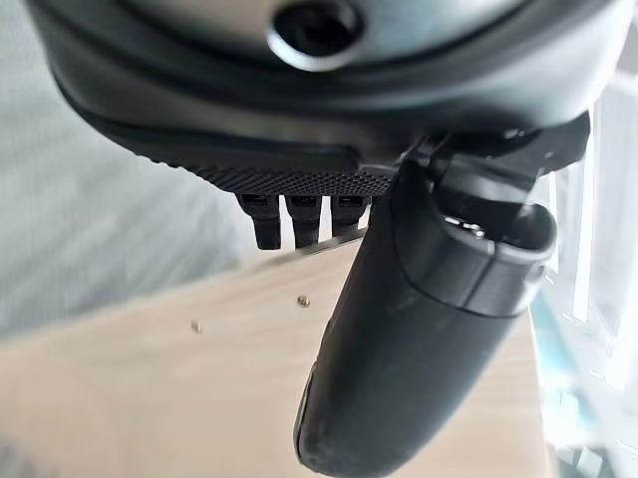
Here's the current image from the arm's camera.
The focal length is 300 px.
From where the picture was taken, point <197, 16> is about 4 centimeters away.
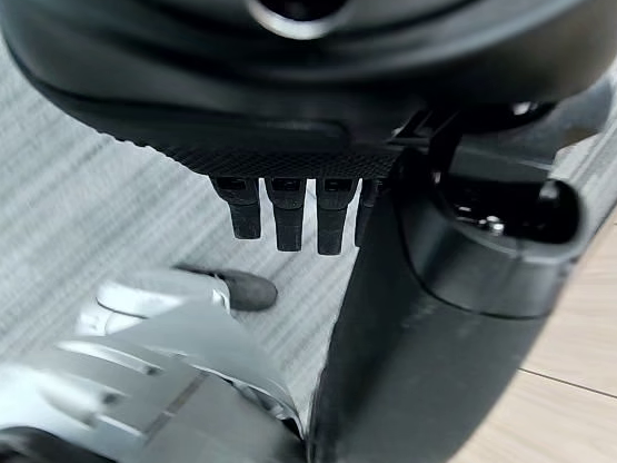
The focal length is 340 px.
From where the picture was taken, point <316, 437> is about 9 centimeters away.
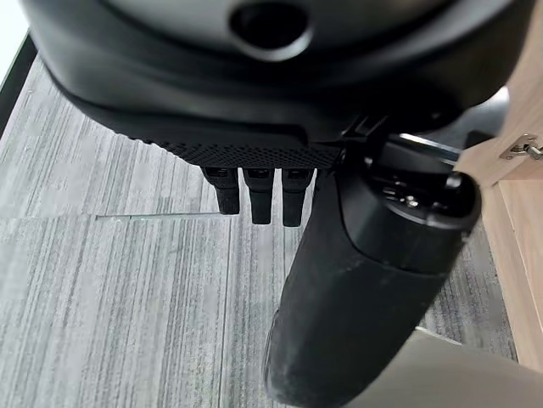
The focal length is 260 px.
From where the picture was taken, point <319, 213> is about 7 centimeters away.
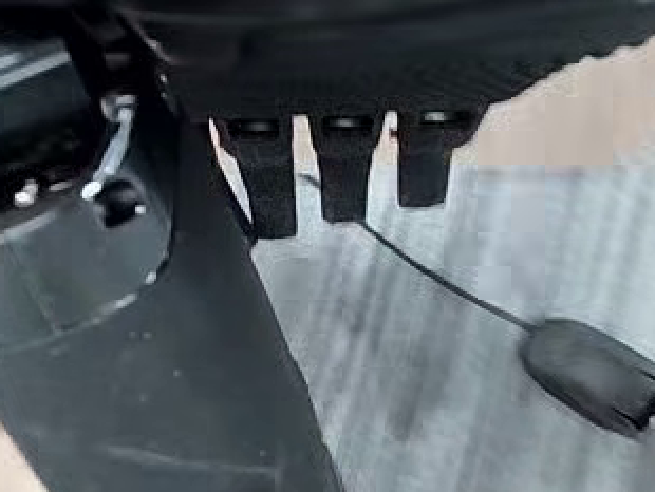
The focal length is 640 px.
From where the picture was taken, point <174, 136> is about 7 centimeters away.
